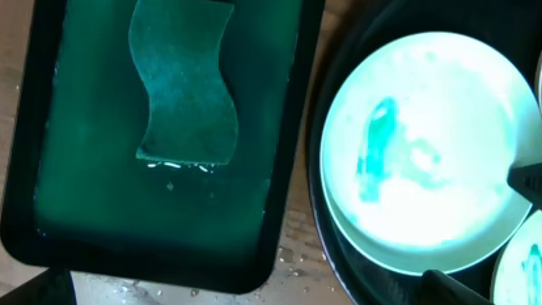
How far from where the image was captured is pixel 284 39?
1.078 ft

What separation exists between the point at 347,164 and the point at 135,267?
17.9 centimetres

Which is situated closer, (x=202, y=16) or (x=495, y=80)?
(x=202, y=16)

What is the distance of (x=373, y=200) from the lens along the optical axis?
34.7 cm

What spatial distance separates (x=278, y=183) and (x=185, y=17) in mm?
143

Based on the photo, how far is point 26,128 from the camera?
29.1cm

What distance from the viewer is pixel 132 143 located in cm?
31.5

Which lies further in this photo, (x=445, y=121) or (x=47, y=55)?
(x=445, y=121)

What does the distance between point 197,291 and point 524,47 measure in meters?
0.337

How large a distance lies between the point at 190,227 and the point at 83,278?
0.091m

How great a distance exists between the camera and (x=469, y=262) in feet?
1.160

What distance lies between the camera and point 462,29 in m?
0.353

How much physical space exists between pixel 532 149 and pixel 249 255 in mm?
244

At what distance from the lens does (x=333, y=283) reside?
0.360 metres

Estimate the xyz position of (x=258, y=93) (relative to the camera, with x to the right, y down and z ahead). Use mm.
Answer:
(-10, -46, 329)

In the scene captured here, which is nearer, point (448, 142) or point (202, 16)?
point (202, 16)

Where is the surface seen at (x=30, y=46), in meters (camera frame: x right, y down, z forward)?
(-0.163, -0.072, 0.276)

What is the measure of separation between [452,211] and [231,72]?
21.4cm

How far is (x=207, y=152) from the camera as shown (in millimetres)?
297

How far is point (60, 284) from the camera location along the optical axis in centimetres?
9.0

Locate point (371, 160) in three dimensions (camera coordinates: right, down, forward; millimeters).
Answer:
(78, 6, 342)
